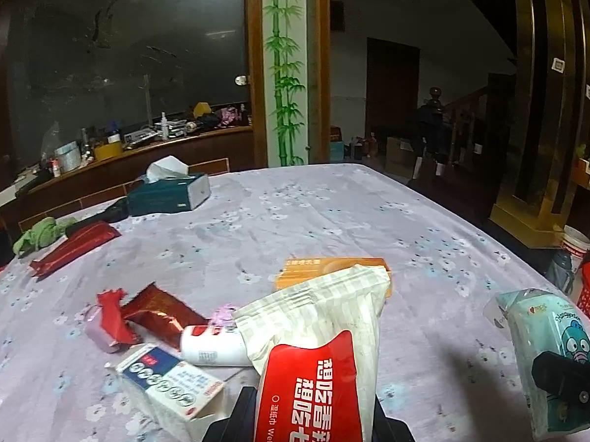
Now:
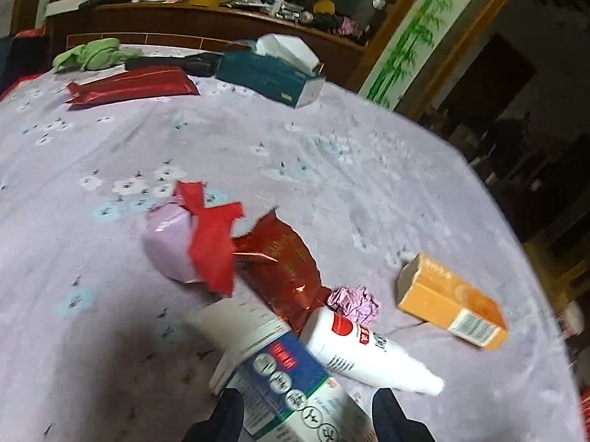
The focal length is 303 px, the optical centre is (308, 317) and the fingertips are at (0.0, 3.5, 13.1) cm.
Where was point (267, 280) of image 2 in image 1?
[154, 325]
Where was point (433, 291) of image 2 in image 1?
[298, 278]
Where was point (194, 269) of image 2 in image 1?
[109, 336]
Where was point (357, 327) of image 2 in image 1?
[212, 327]
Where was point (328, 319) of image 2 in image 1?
[189, 330]
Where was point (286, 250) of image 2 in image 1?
[157, 303]
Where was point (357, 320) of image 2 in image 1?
[216, 324]
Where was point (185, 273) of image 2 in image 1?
[108, 341]
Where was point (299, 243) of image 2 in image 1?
[164, 295]
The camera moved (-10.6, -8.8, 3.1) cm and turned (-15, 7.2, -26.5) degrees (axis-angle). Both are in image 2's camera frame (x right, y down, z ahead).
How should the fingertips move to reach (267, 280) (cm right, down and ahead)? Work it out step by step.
In image 1: (154, 325)
Lens distortion: too large to triangulate
Depth ≈ 15.6 cm
Right of the camera = (x - centre x) * depth / focal length = (267 - 308) * 15.6 / 303 = -2.1 cm
Down from the camera = (y - centre y) * depth / focal length = (280 - 317) * 15.6 / 303 = -1.9 cm
Offset = (right, down, depth) - fingertips = (-2.1, -1.9, 15.6) - (0.0, 3.5, 13.1) = (-2.1, -5.4, 2.5) cm
Between the fingers? no
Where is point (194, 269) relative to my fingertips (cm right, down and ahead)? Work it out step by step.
In image 1: (109, 336)
Lens distortion: too large to triangulate
Depth ≈ 13.7 cm
Right of the camera ≈ -5.5 cm
Down from the camera ≈ -2.3 cm
Offset = (right, down, depth) - fingertips = (-5.5, -2.3, 13.7) - (0.0, 3.5, 13.1) = (-5.5, -5.8, 0.6) cm
Between the fingers? no
